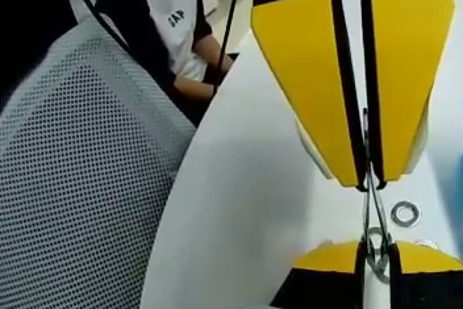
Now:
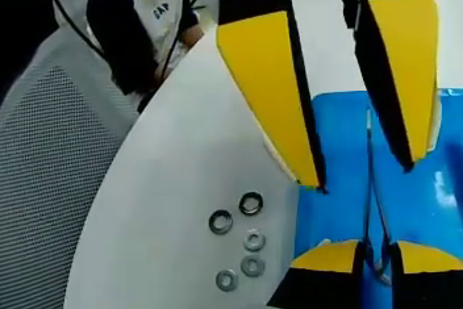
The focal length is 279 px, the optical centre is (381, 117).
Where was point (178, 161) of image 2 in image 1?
[282, 179]
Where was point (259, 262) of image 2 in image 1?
hidden
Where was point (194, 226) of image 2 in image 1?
hidden
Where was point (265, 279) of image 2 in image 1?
hidden
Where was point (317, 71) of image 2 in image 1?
hidden
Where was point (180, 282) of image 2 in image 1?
out of view
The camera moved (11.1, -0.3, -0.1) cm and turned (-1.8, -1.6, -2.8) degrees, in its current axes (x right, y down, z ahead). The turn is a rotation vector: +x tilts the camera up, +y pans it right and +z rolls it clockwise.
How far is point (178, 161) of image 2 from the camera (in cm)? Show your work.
In image 1: (282, 179)
Lens distortion: too large to triangulate
Depth ≈ 19.8 cm
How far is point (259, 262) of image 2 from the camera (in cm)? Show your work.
In image 1: hidden, so can't triangulate
Depth ≈ 14.7 cm
